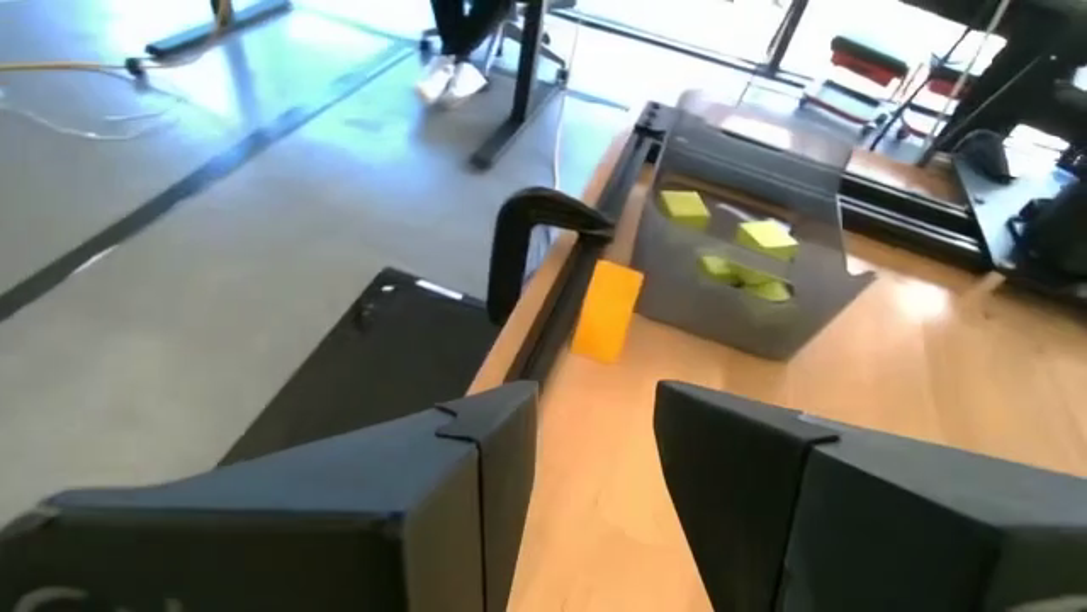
What would you say the width of the orange block is (m)? 0.032
Okay, and how long is the orange block (m)? 0.060
Depth of the orange block from the viewer (m)? 0.343
